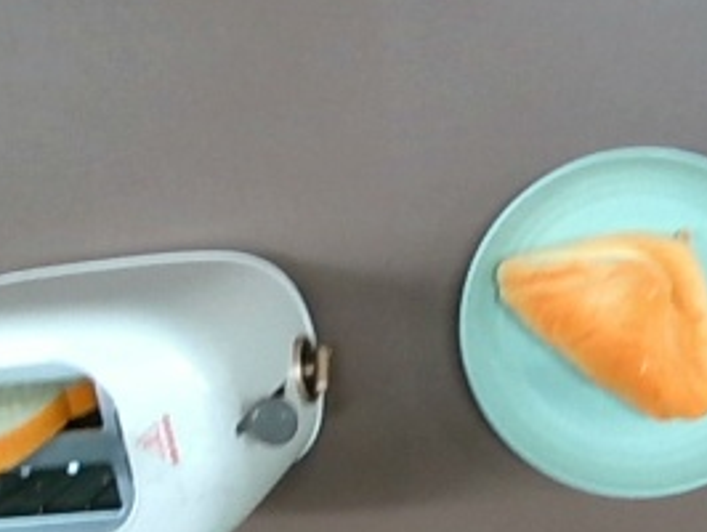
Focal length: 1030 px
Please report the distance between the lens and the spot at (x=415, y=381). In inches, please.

24.4

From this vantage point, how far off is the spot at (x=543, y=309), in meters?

0.555

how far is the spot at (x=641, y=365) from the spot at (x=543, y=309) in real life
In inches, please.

2.4

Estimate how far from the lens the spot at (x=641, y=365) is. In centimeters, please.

54.2

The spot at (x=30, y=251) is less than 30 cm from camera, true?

no

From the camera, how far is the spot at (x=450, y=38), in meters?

0.582

